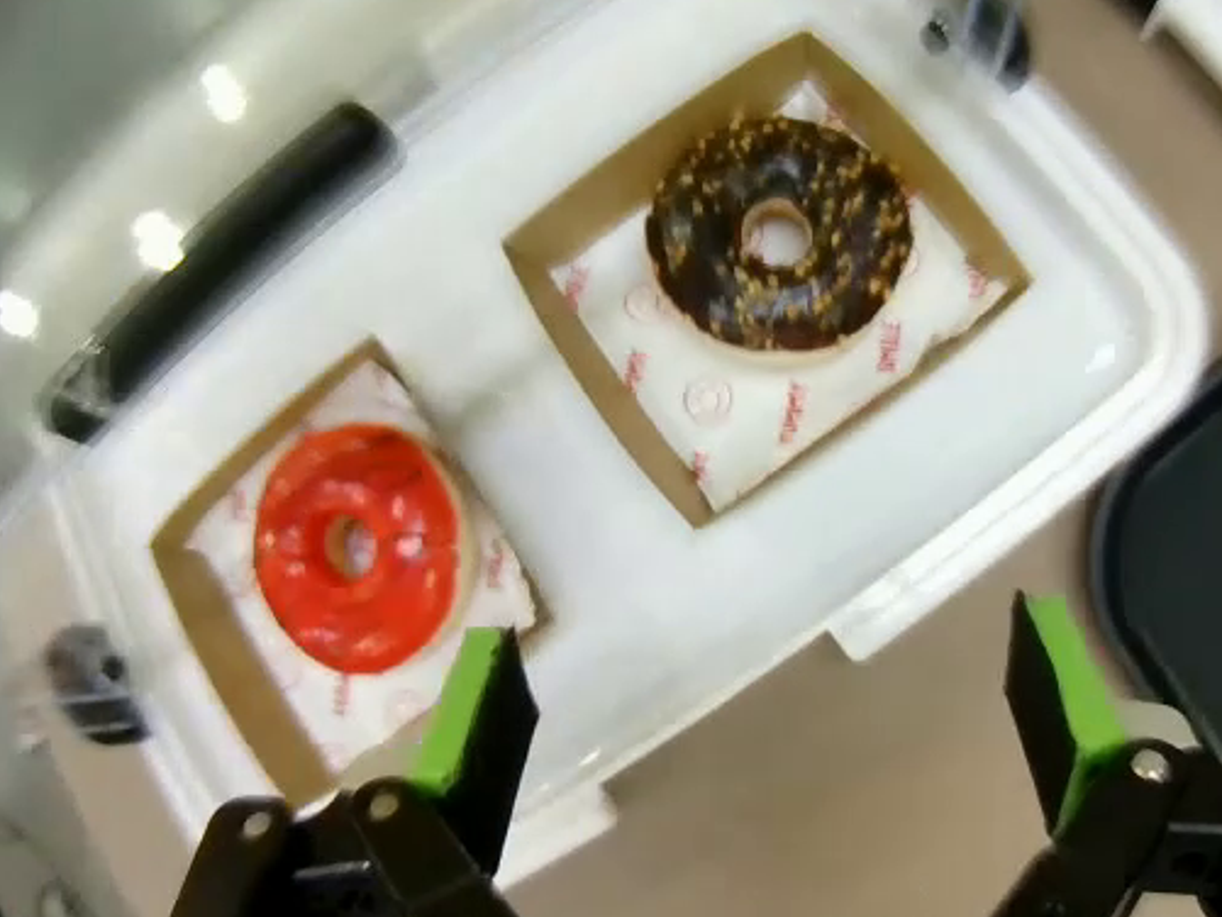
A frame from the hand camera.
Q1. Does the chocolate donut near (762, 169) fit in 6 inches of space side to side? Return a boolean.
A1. true

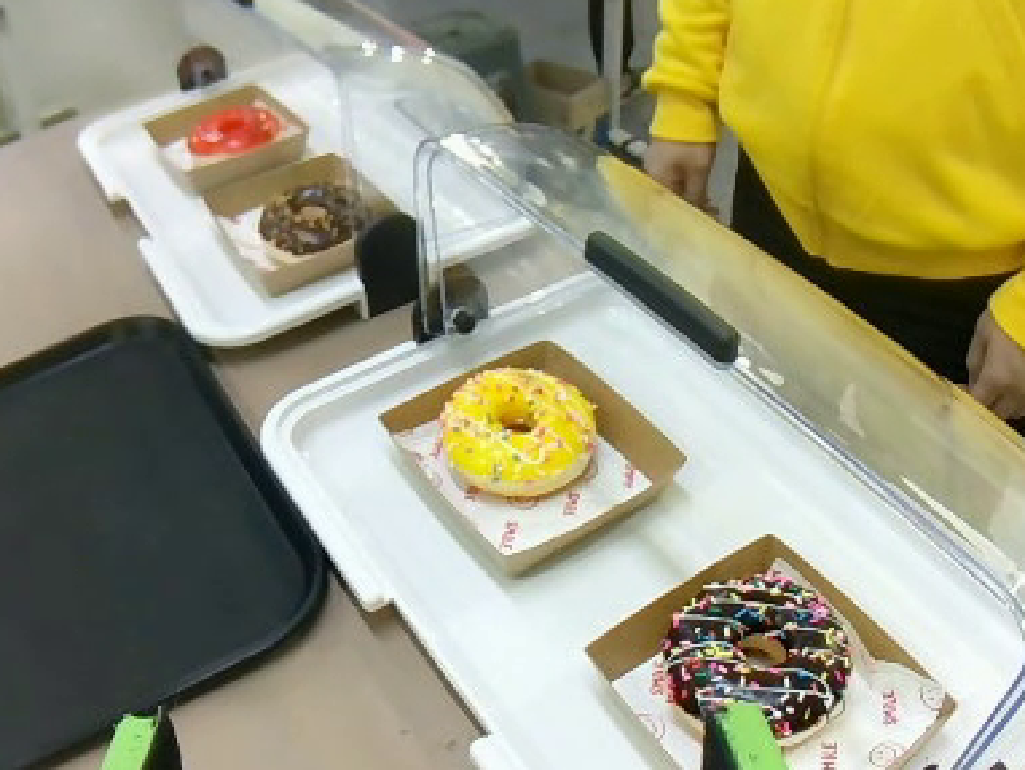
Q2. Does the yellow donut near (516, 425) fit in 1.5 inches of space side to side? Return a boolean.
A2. false

